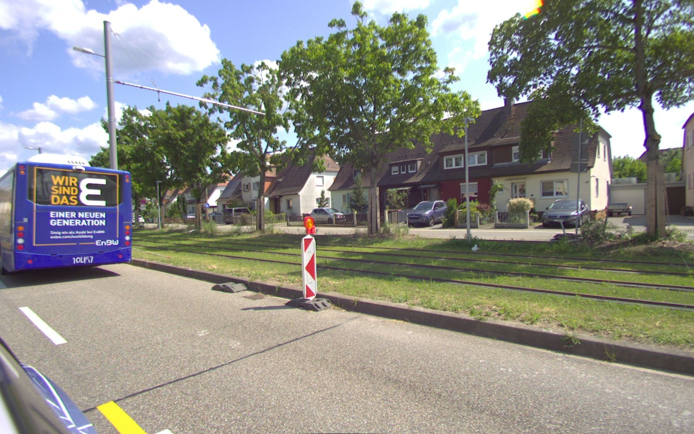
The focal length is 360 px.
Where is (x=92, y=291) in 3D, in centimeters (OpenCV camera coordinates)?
(-548, 162, 793)

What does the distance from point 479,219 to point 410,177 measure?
11.6 m

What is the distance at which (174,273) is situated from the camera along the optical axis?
10.3 meters

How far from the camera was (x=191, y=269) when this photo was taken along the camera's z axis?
32.7 feet

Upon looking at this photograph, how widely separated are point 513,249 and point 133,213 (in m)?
11.5

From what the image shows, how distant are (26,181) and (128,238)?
2373mm

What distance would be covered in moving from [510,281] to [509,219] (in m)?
17.1

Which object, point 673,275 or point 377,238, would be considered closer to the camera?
point 673,275

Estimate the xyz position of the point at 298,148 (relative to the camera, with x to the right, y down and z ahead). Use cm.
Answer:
(-303, -458, 2524)

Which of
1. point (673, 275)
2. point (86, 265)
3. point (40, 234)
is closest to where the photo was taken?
point (673, 275)

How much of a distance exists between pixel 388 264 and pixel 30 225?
28.0 feet

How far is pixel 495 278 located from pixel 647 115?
318 inches

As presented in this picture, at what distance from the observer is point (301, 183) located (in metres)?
44.3

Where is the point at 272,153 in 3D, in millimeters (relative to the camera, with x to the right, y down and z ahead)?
(-4839, -4240, 25252)

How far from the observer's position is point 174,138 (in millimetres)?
28866

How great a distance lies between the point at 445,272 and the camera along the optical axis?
8856 millimetres

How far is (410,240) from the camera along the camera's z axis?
15472mm

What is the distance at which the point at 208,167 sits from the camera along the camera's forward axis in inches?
1307

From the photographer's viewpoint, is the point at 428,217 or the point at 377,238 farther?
the point at 428,217

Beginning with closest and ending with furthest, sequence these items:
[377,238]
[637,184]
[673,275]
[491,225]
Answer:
[673,275], [377,238], [491,225], [637,184]

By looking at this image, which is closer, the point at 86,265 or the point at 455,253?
the point at 86,265

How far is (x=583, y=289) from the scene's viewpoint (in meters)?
6.48

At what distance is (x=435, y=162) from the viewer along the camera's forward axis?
32.1 metres
